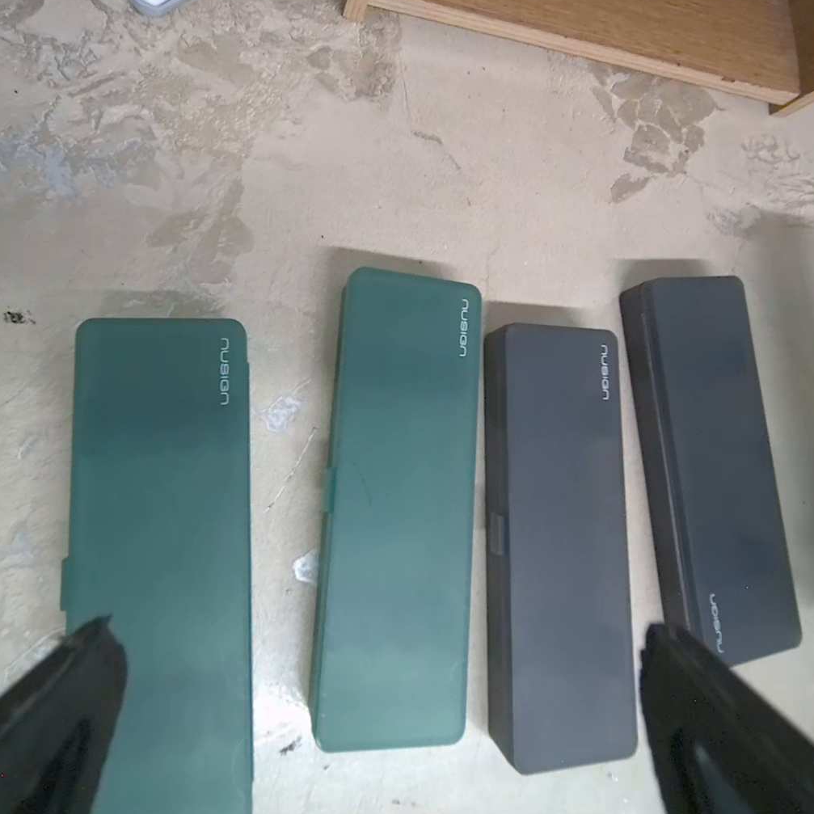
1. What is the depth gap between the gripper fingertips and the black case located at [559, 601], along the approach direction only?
Roughly 11.6 cm.
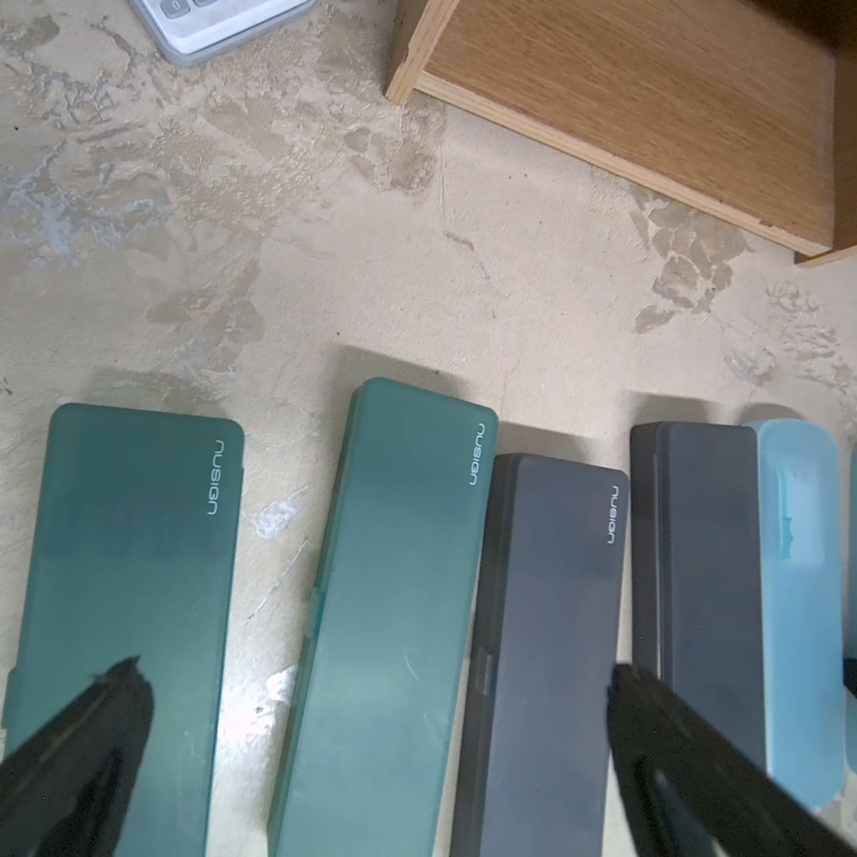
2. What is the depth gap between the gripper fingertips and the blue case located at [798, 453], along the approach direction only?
Roughly 19.3 cm.
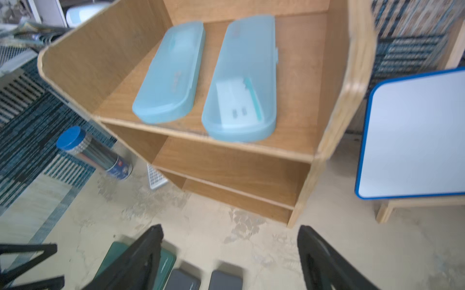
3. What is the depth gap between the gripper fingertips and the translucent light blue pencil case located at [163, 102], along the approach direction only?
Roughly 12.7 cm.
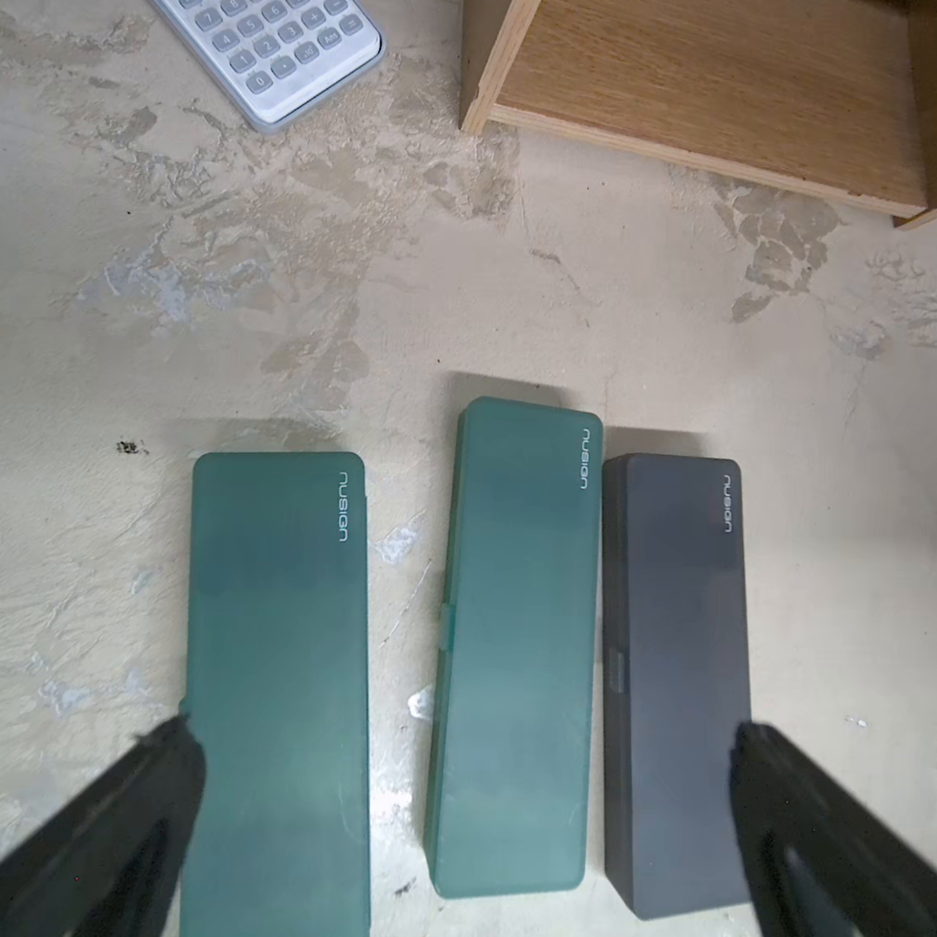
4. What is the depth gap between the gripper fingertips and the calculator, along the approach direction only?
Roughly 24.7 cm.
